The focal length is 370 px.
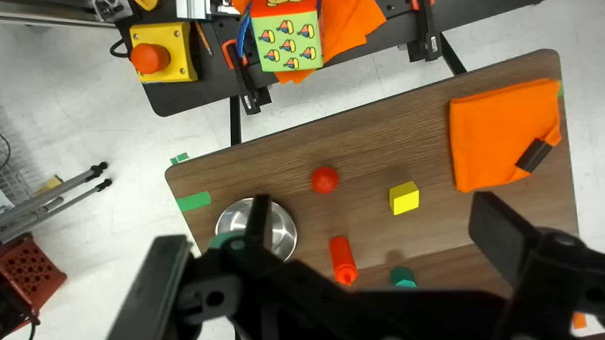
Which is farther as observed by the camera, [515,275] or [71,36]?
[71,36]

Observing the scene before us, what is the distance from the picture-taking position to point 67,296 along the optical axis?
5.360 feet

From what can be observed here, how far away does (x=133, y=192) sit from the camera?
1423 millimetres

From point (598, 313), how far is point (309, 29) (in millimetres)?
379

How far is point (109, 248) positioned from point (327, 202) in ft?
4.132

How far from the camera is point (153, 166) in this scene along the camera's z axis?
4.519 feet

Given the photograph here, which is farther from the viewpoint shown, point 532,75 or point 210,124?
point 210,124

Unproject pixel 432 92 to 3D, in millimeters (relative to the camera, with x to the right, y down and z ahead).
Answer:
(195, -117, 549)

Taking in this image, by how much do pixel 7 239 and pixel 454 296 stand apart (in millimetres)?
1331

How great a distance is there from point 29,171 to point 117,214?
1.161 ft

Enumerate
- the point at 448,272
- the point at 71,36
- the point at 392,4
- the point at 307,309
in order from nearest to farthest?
the point at 307,309 → the point at 392,4 → the point at 448,272 → the point at 71,36

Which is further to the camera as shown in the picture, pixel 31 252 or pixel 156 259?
pixel 31 252

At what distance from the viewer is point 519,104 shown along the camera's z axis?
1.742 ft

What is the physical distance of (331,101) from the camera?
124.1 centimetres

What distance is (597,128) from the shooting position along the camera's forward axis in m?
1.226

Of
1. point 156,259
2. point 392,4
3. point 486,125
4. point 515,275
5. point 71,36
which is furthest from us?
point 71,36

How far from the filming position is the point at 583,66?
1158 mm

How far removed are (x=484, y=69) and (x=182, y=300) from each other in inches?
21.93

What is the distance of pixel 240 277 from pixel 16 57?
5.099 ft

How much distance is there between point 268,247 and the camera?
133mm

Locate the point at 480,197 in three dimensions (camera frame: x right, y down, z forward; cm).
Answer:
(7.5, 1.2, 15.3)

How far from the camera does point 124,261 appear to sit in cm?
154.6

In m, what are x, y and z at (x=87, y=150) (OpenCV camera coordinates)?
(-0.795, -0.072, 1.371)
